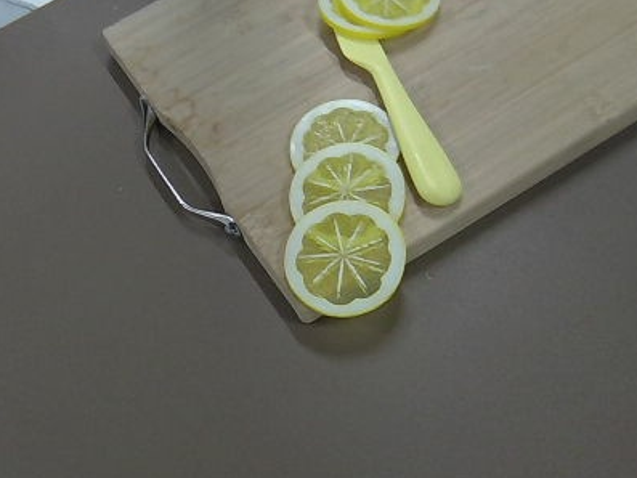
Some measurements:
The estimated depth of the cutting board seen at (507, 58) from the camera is 42.0 centimeters.
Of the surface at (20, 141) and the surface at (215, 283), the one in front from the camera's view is the surface at (215, 283).
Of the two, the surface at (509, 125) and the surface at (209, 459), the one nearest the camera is the surface at (209, 459).
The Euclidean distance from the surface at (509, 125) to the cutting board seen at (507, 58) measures 4.6 centimeters.
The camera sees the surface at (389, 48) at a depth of 43.0 centimeters.
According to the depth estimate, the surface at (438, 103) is 40.8 centimeters from the camera.
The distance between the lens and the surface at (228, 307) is 37.9 centimeters.
